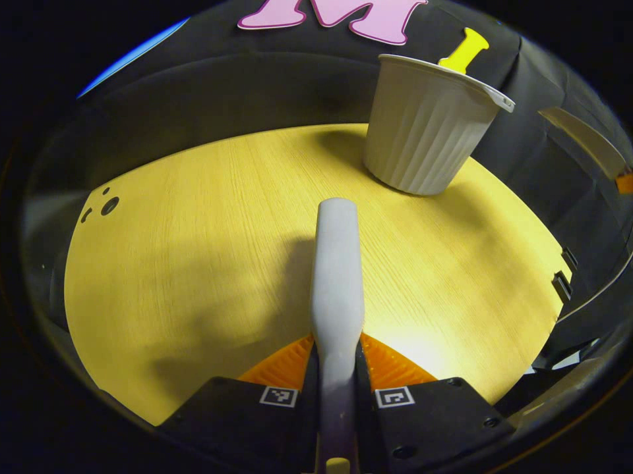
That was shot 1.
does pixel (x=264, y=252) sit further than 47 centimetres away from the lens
No.

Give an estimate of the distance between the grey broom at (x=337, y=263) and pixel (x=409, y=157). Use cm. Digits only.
23.5

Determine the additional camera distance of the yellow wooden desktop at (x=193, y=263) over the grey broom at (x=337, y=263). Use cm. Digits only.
8.2

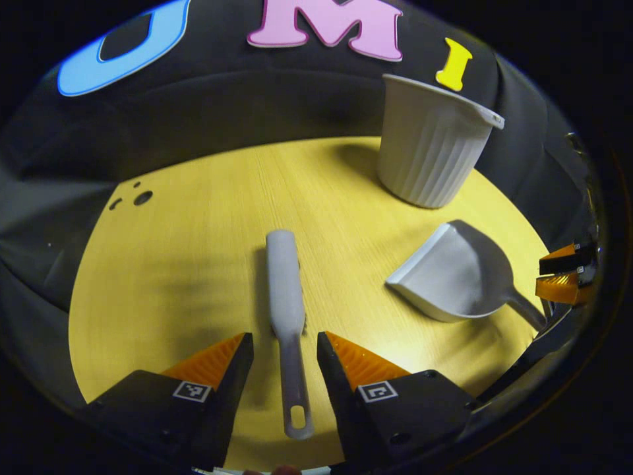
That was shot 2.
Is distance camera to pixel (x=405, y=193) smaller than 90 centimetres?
Yes.

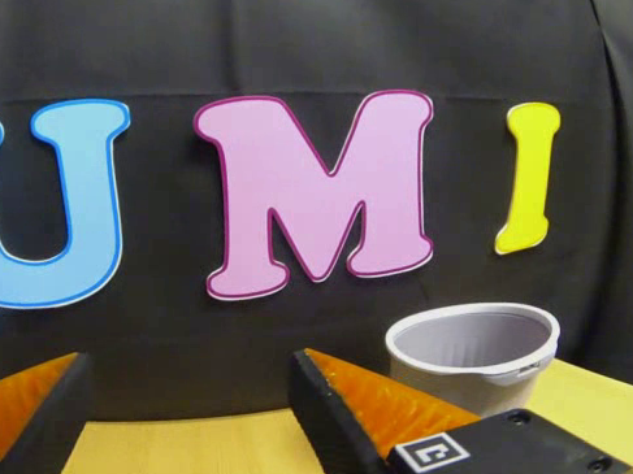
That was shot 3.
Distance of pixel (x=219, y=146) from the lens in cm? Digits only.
53.3

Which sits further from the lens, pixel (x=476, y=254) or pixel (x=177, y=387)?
pixel (x=476, y=254)

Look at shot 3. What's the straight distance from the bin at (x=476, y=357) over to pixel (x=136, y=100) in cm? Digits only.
64.9

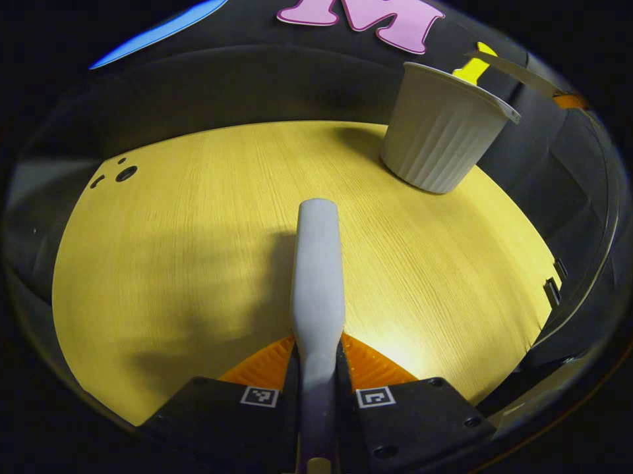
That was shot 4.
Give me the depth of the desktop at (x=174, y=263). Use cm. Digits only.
19.7

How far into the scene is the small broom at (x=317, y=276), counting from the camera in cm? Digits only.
13.7

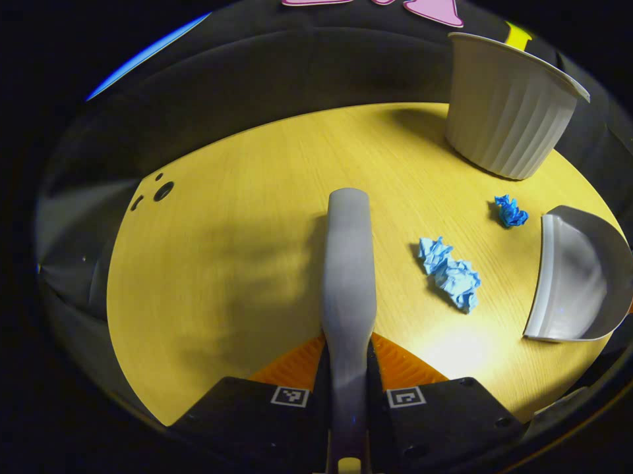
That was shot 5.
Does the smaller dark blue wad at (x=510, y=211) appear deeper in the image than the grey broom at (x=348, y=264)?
Yes.

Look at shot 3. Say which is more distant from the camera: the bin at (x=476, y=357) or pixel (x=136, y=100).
bin at (x=476, y=357)

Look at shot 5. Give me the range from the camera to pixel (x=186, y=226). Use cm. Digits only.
25.3

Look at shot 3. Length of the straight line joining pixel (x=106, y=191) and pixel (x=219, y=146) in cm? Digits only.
16.8

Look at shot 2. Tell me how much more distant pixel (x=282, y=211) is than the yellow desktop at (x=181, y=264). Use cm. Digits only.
8.3

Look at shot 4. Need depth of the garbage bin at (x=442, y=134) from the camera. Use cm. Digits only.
24.5

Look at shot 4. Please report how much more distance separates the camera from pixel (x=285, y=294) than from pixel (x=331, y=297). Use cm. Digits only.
7.5

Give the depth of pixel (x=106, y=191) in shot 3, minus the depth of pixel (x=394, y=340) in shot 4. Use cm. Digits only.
30.3

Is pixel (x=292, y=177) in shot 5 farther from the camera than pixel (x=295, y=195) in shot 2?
No.

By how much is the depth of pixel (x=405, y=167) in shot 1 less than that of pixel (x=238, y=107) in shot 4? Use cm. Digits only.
6.7

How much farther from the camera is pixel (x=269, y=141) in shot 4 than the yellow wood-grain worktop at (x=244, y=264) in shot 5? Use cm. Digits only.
16.3

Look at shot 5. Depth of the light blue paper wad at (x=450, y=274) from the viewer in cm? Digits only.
14.9

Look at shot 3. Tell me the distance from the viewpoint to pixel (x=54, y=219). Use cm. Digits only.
47.3

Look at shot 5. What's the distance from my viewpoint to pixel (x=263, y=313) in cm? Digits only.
17.7

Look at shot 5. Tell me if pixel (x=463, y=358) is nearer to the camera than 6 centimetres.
No.

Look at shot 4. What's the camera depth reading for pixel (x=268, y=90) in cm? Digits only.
33.2

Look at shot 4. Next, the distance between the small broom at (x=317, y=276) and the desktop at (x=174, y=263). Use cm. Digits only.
17.0

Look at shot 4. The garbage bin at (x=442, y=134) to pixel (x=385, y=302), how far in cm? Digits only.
28.7

